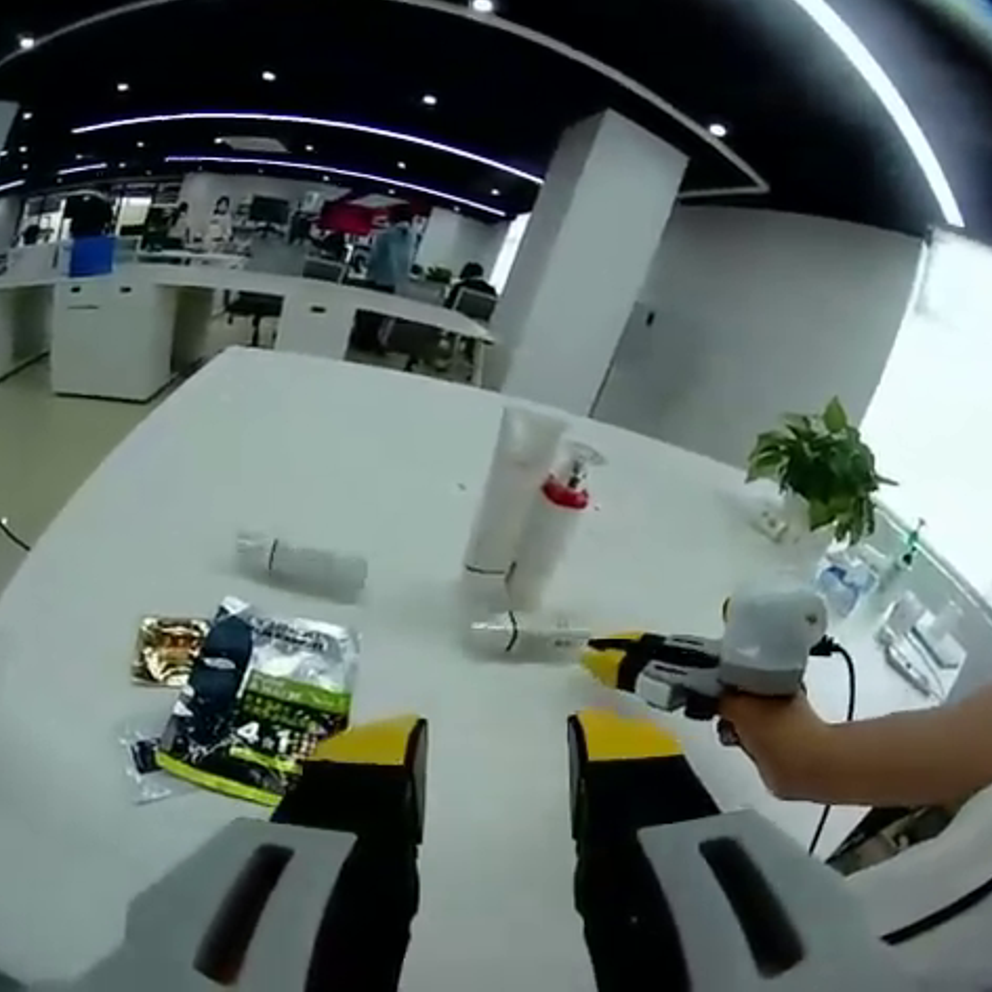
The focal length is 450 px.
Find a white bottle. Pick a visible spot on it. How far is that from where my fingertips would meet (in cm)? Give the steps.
Where the fingertips would meet: at (481, 686), depth ≈ 12.4 cm
White bottle: at (558, 509), depth ≈ 37.4 cm
Forward = object depth − fingertip depth = 37.4 − 12.4 = 25.0 cm
Right of the fingertips ≈ 6.0 cm
Down from the fingertips ≈ -5.5 cm
Distance = √(forward² + right² + down²) = √(25.0² + 6.0² + (-5.5)²) = 26.3 cm
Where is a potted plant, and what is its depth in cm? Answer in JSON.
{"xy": [818, 461], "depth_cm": 79.7}
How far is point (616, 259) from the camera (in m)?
2.44
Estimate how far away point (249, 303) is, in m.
2.62
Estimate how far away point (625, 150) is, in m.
2.00
